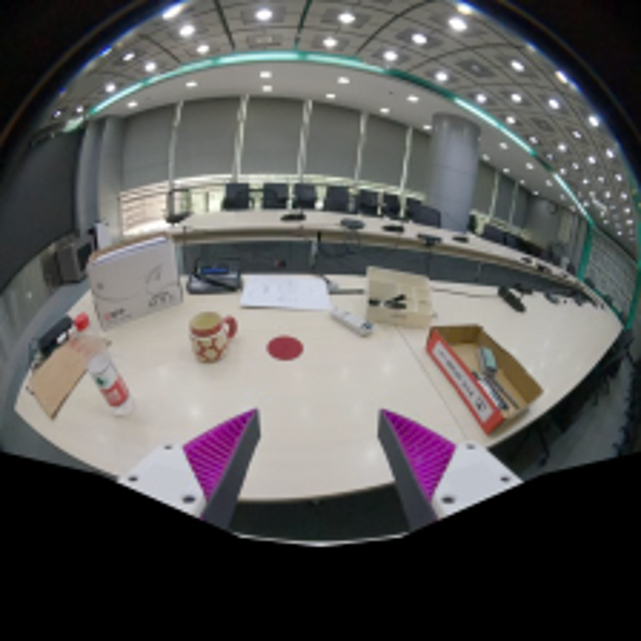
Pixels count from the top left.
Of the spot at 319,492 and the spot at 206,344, the spot at 319,492 is lower.
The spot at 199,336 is 78 millimeters above the table.
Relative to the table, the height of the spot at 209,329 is 93 millimeters.
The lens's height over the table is 400 millimeters.
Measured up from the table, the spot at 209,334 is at 82 millimeters.
